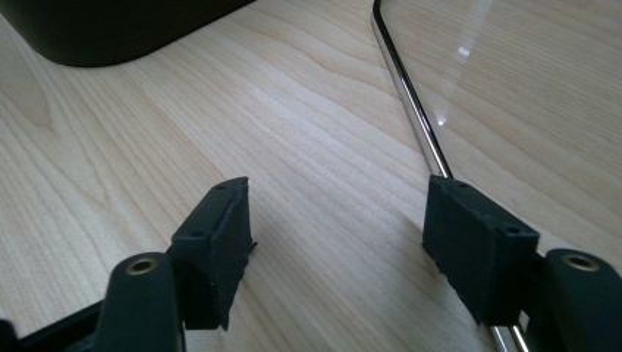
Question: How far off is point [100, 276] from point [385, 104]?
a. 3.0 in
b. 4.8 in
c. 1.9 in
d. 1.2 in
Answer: b

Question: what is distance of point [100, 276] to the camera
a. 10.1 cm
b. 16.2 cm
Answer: a

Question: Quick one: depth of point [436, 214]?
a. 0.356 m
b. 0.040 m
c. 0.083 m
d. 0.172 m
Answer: c

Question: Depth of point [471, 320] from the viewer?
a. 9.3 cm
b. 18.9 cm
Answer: a

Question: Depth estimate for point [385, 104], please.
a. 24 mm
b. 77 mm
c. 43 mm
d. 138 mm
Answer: d

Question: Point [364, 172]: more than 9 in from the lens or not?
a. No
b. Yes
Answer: a

